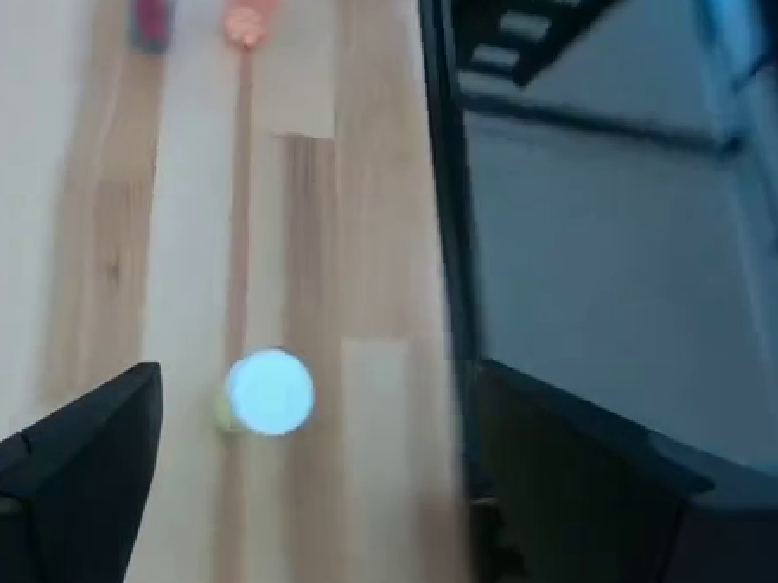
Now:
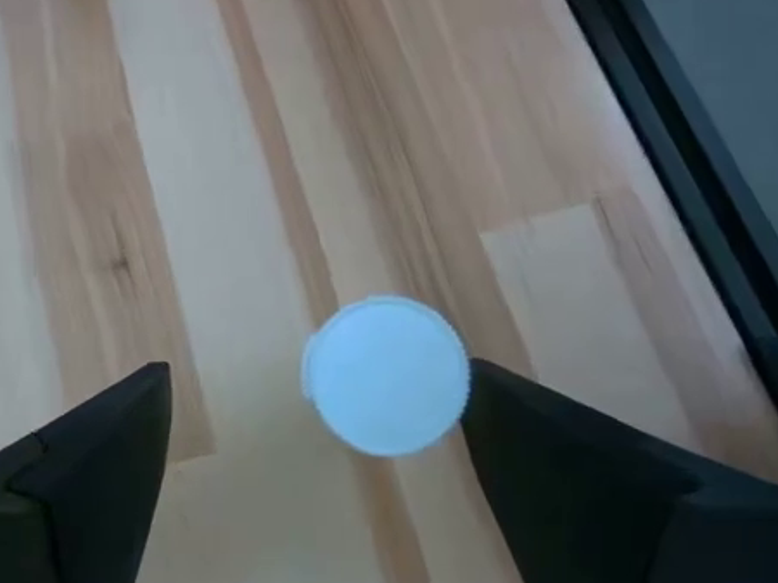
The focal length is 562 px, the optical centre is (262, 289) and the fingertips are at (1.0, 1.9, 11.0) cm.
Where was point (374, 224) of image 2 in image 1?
[283, 306]
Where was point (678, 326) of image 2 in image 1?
[427, 430]
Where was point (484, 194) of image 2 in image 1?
[352, 313]
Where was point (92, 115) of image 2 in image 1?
[125, 165]
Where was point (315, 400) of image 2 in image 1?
[234, 397]
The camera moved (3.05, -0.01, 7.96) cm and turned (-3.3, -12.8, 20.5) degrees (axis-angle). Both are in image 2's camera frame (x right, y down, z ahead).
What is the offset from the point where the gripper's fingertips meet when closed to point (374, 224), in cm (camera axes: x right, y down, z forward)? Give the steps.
Match in image 1: (283, 306)
Lens distortion: small
Without the rotation = (283, 306) rotated by (3.3, 12.8, -20.5) degrees = (408, 243)
Disparity in x = 408 - 374 = 34 px
Pixels from centre = 408 - 262 = 146 px
Depth = (focal length * move right - pixels from centre * move ahead) / disparity = (562 * 3.05 - 146 * 7.96) / 34 = (1714.1 - 1162.16) / 34 = 551.94 / 34 = 16.2 cm
Right of the camera = (x - centre x) * depth / focal length = (374 - 262) * 16.2 / 562 = 3.2 cm
Down from the camera = (y - centre y) * depth / focal length = (224 - 289) * 16.2 / 562 = -1.9 cm
Offset = (right, down, depth) - fingertips = (3.2, -1.9, 16.2) - (1.0, 1.9, 11.0) = (2.2, -3.8, 5.2) cm
If I closed now, would that point be between the fingertips? no
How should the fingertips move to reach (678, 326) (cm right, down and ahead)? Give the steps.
Match in image 1: (427, 430)
Lens distortion: small
Without the rotation = (427, 430) rotated by (3.3, 12.8, -20.5) degrees = (609, 313)
Disparity in x = 609 - 678 = -69 px
Pixels from centre = 609 - 262 = 347 px
Depth = (focal length * move right - pixels from centre * move ahead) / disparity = (562 * 3.05 - 347 * 7.96) / (-69) = (1714.1 - 2762.12) / (-69) = -1048.02 / (-69) = 15.2 cm
Right of the camera = (x - centre x) * depth / focal length = (678 - 262) * 15.2 / 562 = 11.3 cm
Down from the camera = (y - centre y) * depth / focal length = (326 - 289) * 15.2 / 562 = 1.0 cm
Offset = (right, down, depth) - fingertips = (11.3, 1.0, 15.2) - (1.0, 1.9, 11.0) = (10.3, -0.9, 4.2) cm
If I closed now, would that point be between the fingertips? no
